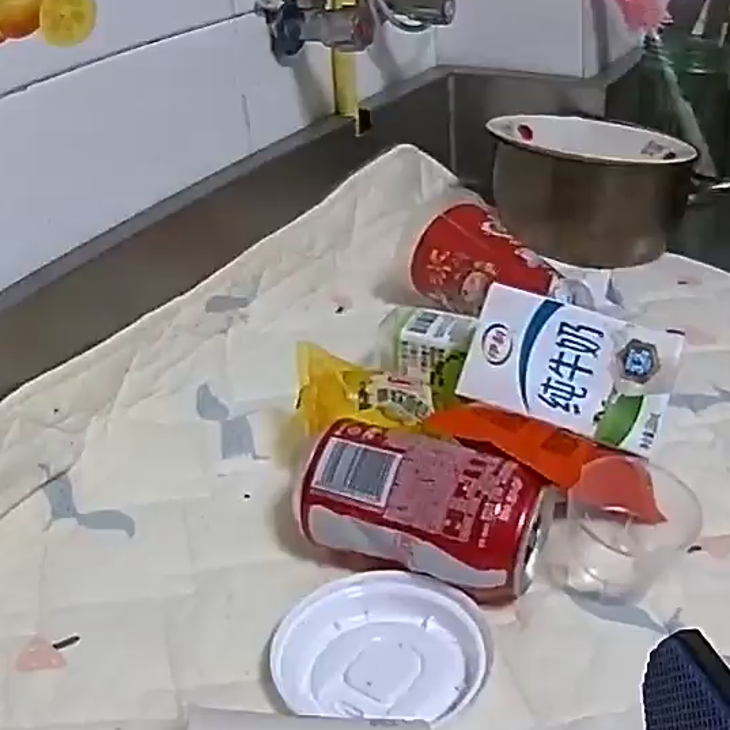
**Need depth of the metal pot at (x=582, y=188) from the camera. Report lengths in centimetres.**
I'd say 62.0 cm.

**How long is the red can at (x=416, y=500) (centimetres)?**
Estimated 11.3 cm.

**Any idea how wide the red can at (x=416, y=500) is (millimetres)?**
About 60 mm across.

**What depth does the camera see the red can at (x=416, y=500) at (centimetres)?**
The red can at (x=416, y=500) sits about 36.4 cm away.

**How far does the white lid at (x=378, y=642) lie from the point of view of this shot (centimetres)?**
Somewhere near 36.8 cm.

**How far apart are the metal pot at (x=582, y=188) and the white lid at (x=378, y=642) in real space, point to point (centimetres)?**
Looks like 41.7 cm.

